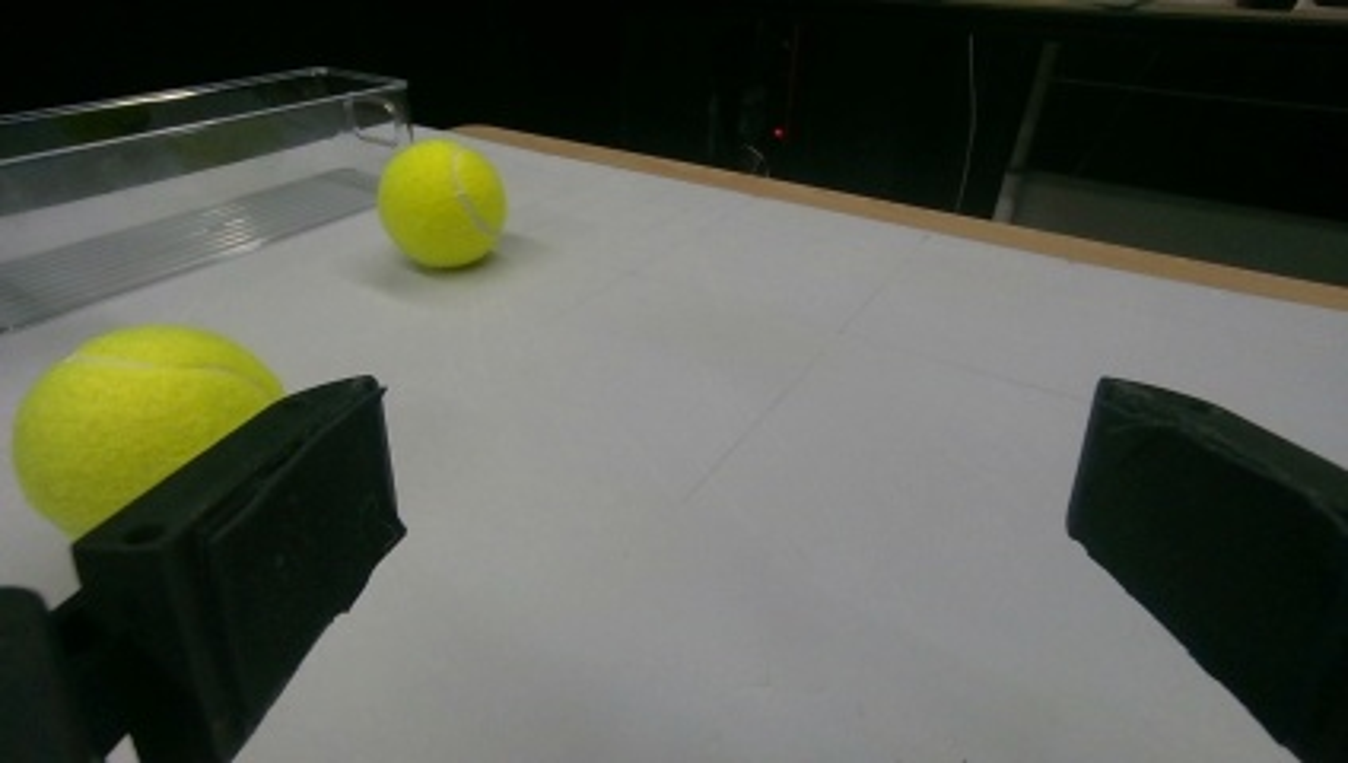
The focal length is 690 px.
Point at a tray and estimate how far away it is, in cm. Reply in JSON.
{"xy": [157, 182], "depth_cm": 34.5}
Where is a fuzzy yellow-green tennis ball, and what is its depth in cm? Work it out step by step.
Location: (443, 192)
Edge pixels: (379, 201), (507, 201)
Size in pixels = 507 - 379 = 128 px
Physical size ≈ 6.3 cm
Depth = focal length · physical size / size in pixels = 690 · 6.3 / 128 = 34.0 cm
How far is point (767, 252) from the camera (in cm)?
39.7
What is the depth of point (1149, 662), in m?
0.178
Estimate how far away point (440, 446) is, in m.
0.249
